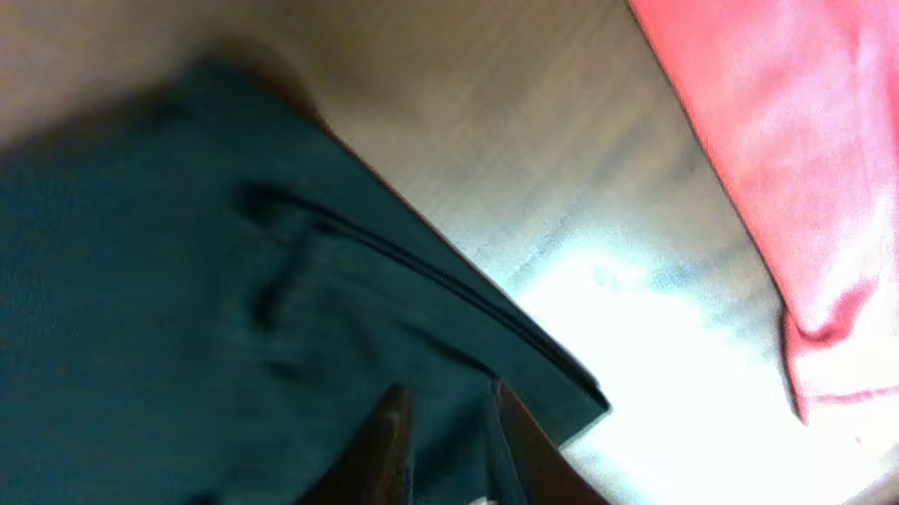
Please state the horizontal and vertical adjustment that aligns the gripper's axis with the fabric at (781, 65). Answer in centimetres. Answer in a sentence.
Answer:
It's 10.6 centimetres right and 6.5 centimetres up in the gripper's frame.
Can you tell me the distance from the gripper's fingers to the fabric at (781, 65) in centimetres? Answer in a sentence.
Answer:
The distance separating the fabric at (781, 65) from the fingertips is 15.0 centimetres.
